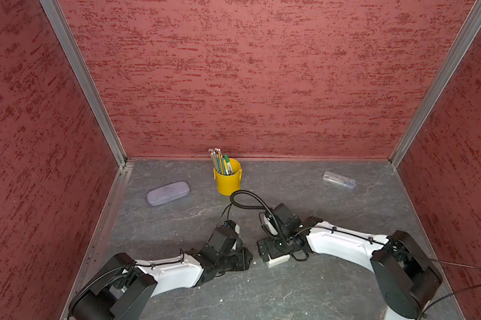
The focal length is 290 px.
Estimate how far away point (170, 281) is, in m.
0.56
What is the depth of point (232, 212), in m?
1.07
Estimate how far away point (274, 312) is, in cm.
84.2
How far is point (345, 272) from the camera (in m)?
0.93
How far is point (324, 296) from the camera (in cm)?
87.4
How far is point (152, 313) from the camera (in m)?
0.84
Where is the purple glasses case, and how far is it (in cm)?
(161, 194), 107.4 cm
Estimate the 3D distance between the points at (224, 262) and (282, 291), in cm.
24.0
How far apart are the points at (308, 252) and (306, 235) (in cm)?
4.7
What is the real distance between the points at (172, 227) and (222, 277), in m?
0.26
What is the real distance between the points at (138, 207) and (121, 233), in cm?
12.0
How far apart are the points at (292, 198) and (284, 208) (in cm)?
36.8
